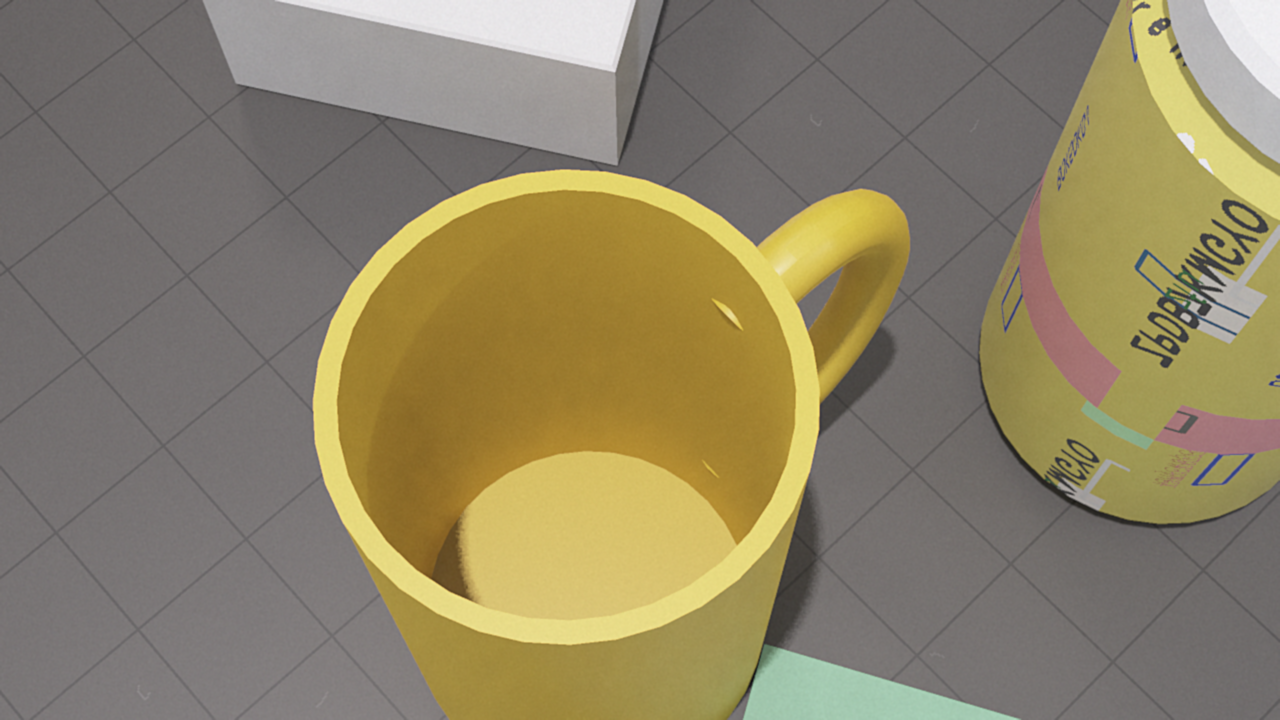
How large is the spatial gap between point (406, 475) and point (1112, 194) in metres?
0.119

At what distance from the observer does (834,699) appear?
0.329 meters

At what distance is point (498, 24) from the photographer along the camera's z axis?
1.129ft

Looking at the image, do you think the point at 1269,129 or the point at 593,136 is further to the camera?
the point at 593,136

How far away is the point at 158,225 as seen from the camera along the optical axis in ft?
1.219

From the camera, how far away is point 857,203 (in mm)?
268

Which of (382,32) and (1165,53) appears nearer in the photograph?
(1165,53)

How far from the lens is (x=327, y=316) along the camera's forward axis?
1.195 feet

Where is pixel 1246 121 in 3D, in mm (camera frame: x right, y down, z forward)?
(76, -30, 228)

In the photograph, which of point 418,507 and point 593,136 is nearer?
point 418,507

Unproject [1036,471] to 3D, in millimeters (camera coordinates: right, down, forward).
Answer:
(76, 21, 352)

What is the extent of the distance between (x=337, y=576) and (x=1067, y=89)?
0.592 feet

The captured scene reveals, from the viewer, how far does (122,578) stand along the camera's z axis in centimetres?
34.4

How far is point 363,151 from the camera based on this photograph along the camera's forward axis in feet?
1.240

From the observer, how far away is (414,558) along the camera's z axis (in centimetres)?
31.7

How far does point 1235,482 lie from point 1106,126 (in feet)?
0.298

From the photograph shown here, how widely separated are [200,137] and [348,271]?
4.5 cm
